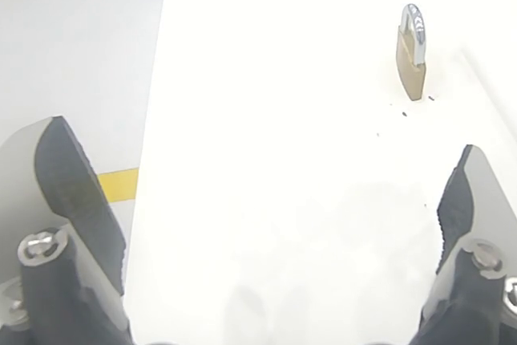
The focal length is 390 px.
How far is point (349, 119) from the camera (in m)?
0.284
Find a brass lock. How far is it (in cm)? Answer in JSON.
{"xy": [411, 42], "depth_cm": 25.0}
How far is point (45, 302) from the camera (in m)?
0.071
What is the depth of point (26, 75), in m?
1.481
